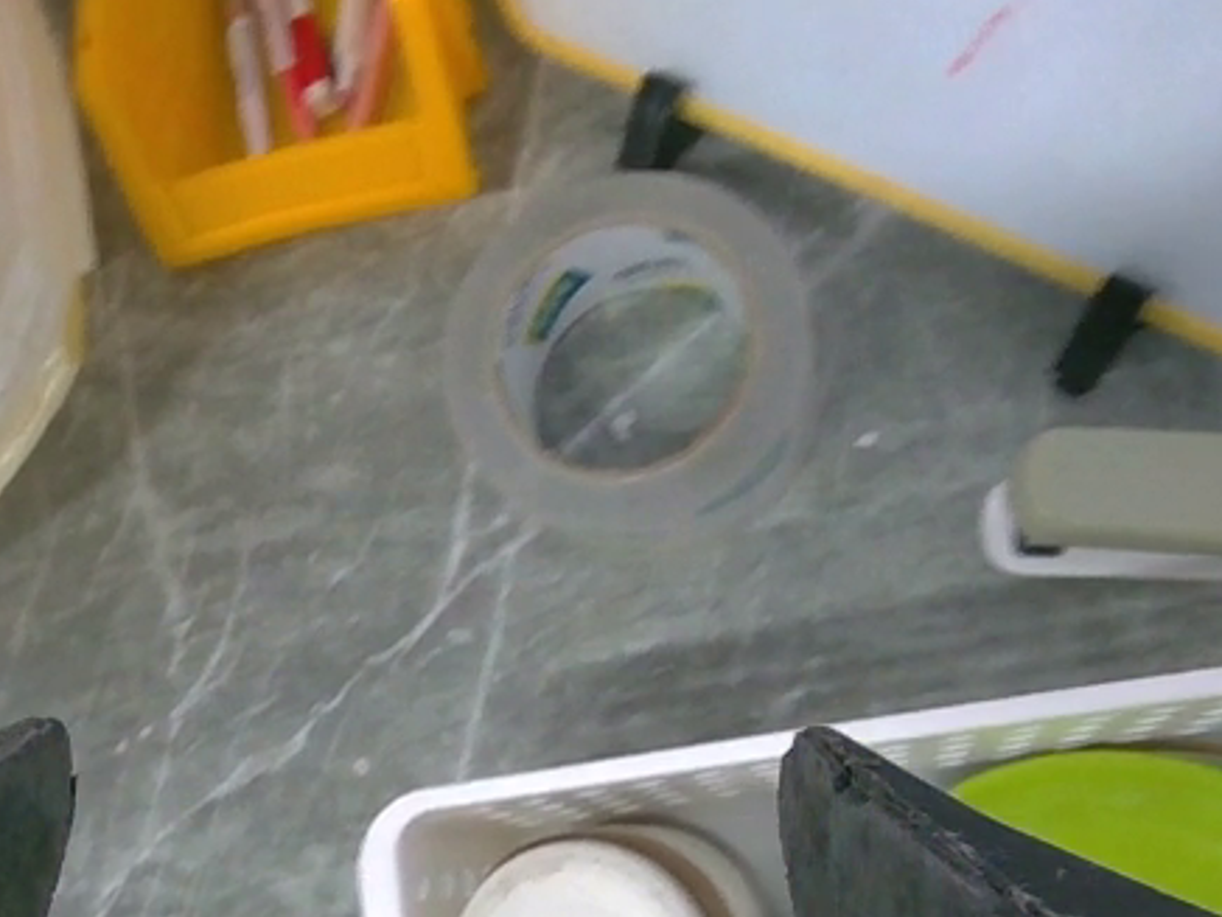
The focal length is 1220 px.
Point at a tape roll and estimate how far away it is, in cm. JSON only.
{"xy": [626, 236], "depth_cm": 37.0}
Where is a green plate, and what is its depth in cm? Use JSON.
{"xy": [1203, 834], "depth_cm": 30.2}
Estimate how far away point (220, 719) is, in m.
0.43
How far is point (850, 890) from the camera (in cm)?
12.0
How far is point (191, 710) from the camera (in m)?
0.43
